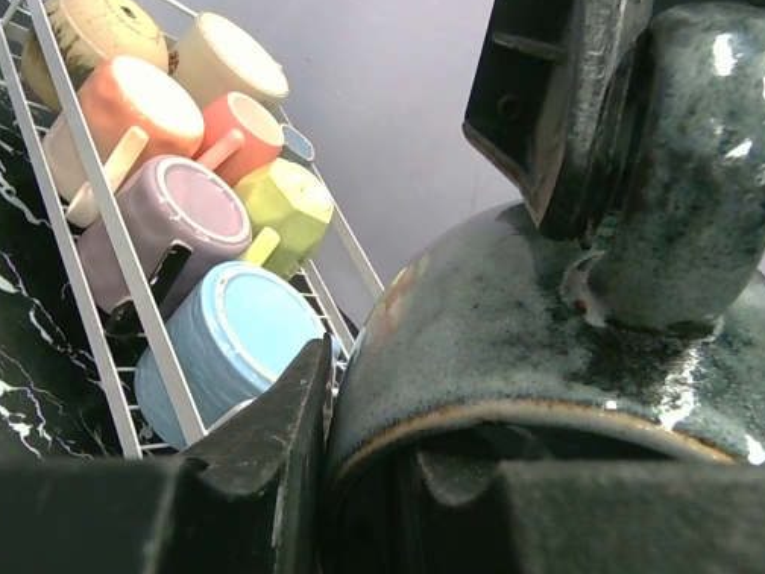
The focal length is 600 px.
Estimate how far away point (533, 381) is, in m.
0.079
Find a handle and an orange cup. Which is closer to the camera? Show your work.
Handle: pixel (712, 170), depth ≈ 6.8 cm
Orange cup: pixel (243, 140), depth ≈ 45.6 cm
Compare the depths: 6.8 < 45.6
Closer to the camera: handle
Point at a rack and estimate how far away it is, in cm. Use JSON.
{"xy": [116, 356], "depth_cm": 36.2}
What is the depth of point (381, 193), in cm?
68.9
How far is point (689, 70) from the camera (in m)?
0.071
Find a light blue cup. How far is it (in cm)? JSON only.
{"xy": [243, 322], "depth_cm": 33.4}
